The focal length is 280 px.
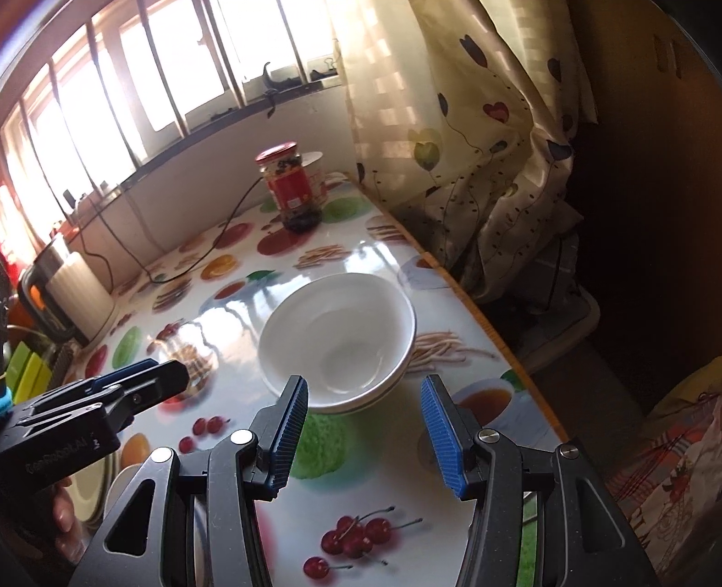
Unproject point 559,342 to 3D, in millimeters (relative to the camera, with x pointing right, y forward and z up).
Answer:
(453, 522, -105)

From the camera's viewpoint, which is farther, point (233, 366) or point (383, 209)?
point (383, 209)

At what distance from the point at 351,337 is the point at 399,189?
0.369 meters

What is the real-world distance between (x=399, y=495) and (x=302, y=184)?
391mm

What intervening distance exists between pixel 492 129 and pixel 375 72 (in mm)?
224

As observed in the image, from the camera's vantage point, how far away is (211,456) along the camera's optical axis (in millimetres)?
61

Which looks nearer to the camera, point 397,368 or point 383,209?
point 397,368

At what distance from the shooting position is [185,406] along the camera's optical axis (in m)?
0.237

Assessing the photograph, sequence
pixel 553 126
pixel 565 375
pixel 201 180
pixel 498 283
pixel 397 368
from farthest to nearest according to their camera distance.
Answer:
pixel 565 375
pixel 201 180
pixel 498 283
pixel 553 126
pixel 397 368

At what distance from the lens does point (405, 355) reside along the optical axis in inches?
6.14

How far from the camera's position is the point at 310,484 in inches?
6.47

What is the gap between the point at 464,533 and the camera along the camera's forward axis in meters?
0.116

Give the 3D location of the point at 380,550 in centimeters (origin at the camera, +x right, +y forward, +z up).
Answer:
(1.2, 12.1, -15.9)

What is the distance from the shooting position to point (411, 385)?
0.205 m

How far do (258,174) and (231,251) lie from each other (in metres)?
0.212

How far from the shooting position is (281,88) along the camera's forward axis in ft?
1.553

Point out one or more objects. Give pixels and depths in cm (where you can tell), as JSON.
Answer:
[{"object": "curtain", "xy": [458, 135], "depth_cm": 40.9}, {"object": "kettle", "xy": [65, 290]}, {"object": "white bowl", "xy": [338, 343], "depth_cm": 21.8}]

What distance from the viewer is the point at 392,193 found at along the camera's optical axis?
0.507m
